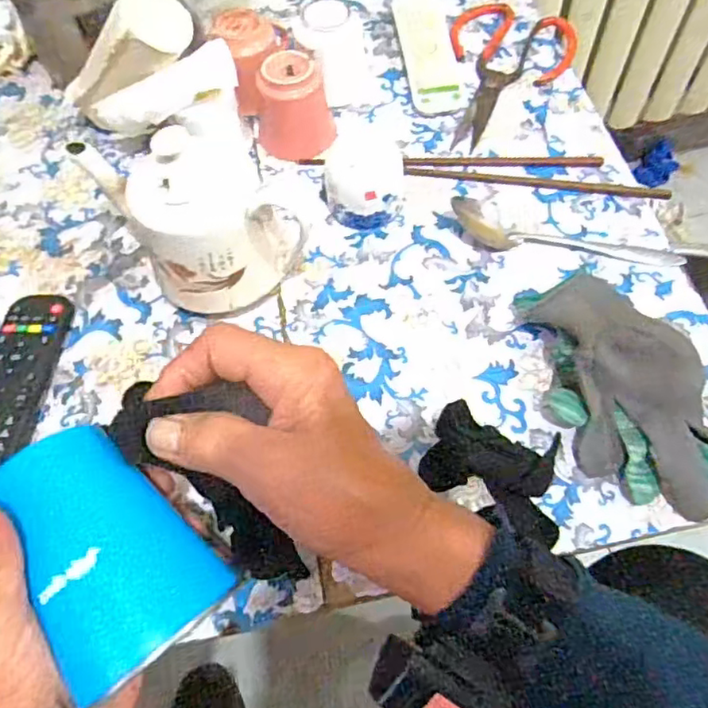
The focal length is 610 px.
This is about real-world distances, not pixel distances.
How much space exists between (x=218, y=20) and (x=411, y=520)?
1.428ft

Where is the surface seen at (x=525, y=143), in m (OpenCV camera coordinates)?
(0.146, -0.179, 0.509)

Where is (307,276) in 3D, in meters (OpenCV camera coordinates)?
(-0.034, -0.058, 0.458)

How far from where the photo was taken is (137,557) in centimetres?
28.2

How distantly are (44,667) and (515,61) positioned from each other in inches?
22.30

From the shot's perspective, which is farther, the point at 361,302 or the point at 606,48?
the point at 606,48

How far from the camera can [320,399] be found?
280 mm

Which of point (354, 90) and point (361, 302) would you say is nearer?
point (361, 302)

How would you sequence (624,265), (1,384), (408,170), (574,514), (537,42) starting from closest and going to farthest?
(574,514) < (1,384) < (624,265) < (408,170) < (537,42)

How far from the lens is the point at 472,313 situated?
437 mm

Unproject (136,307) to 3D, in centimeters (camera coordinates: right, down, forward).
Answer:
(-16.1, -3.5, 45.6)

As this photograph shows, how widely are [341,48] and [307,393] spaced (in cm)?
36.5

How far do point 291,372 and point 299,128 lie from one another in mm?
292

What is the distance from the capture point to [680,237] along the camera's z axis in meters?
1.076

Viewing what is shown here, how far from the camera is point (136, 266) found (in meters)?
0.472

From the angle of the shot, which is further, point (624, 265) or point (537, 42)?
point (537, 42)

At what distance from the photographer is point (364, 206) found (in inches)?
17.79

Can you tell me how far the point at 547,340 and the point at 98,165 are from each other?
0.327m

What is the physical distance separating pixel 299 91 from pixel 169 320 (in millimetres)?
207

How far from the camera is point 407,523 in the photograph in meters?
0.280

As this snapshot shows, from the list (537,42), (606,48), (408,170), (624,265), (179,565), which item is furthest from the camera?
(606,48)

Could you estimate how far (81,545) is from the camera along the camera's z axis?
27.3cm

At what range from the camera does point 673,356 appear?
1.216 ft
